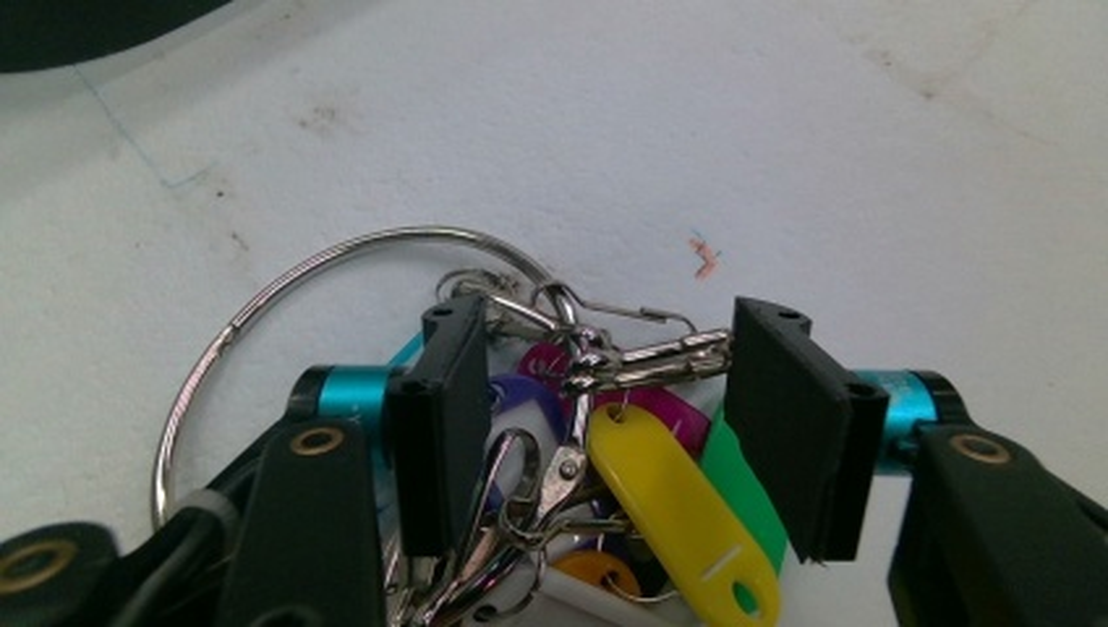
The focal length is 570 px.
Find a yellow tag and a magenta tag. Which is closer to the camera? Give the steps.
Yellow tag: at (680, 515), depth ~ 10.0 cm
Magenta tag: at (685, 421), depth ~ 12.0 cm
Depths: 10.0 < 12.0
Answer: yellow tag
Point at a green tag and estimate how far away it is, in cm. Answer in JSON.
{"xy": [746, 502], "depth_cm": 10.8}
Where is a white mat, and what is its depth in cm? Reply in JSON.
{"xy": [785, 144], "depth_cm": 15.7}
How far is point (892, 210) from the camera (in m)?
0.151
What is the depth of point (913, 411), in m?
0.073
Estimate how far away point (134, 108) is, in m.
0.153
